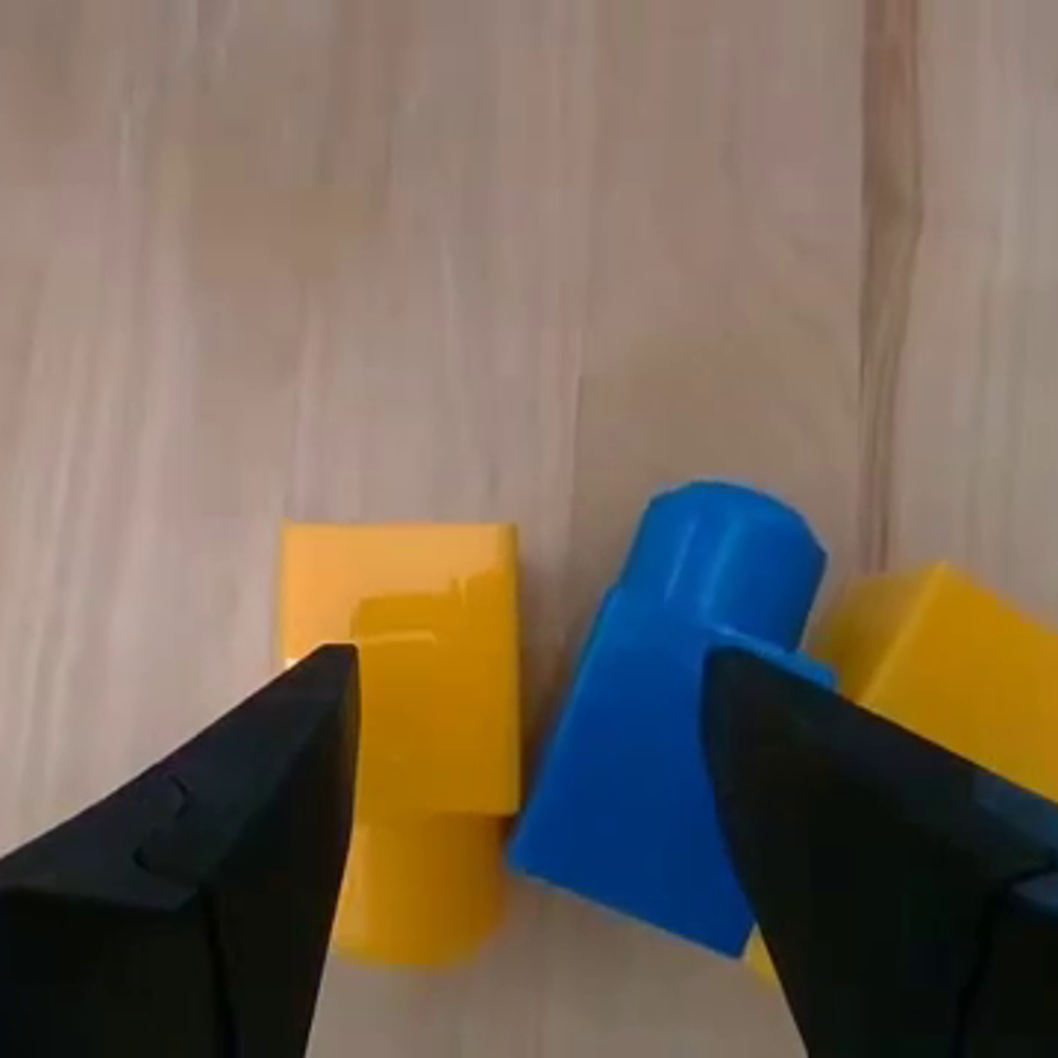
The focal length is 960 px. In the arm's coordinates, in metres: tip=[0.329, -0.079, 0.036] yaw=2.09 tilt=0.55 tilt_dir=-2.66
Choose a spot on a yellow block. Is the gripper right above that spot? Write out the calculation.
Yellow block: pixel (404, 692)
Where the gripper would land: (519, 705)
Offset right in the picture ~ -0.015 m
Offset up in the picture ~ 0.002 m
Picture right, in the arm's axes = (cos(yaw), sin(yaw)) = (cos(2.09), sin(2.09)) = (-0.496, 0.868)
Picture up, in the arm's axes = (-sin(yaw), cos(yaw)) = (-0.868, -0.496)
Move = offset right * picture right + offset up * picture up = -0.015 * (-0.496, 0.868) + 0.002 * (-0.868, -0.496) = (0.006, -0.014) m
New position = tip + move = (0.329, -0.079) + (0.006, -0.014) = (0.335, -0.093) m
Distance to move = sqrt(0.006**2 + (-0.014)**2) = 0.015 m
Lined up (within 0.02 m)? 0.015 < 0.02, so yes
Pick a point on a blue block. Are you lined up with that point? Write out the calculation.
Blue block: pixel (674, 721)
Where the gripper would land: (519, 705)
Offset right in the picture ~ 0.019 m
Offset up in the picture ~ -0.003 m
Picture right, in the arm's axes = (cos(yaw), sin(yaw)) = (cos(2.09), sin(2.09)) = (-0.496, 0.868)
Picture up, in the arm's axes = (-sin(yaw), cos(yaw)) = (-0.868, -0.496)
Move = offset right * picture right + offset up * picture up = 0.019 * (-0.496, 0.868) + (-0.003) * (-0.868, -0.496) = (-0.007, 0.018) m
New position = tip + move = (0.329, -0.079) + (-0.007, 0.018) = (0.322, -0.061) m
Distance to move = sqrt((-0.007)**2 + 0.018**2) = 0.019 m
Lined up (within 0.02 m)? 0.019 < 0.02, so yes
